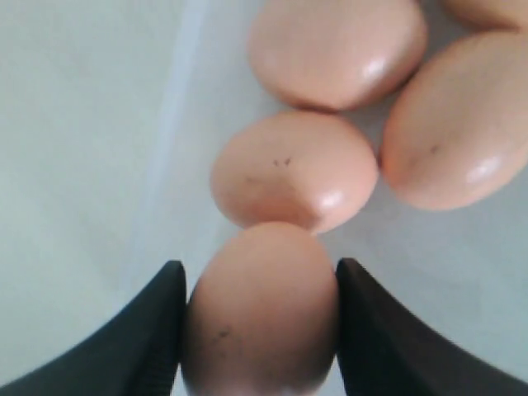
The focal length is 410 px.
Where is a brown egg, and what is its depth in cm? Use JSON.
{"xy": [301, 168], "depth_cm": 12.2}
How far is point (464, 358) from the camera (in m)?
0.07
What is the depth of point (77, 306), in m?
0.19
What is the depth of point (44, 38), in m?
0.19
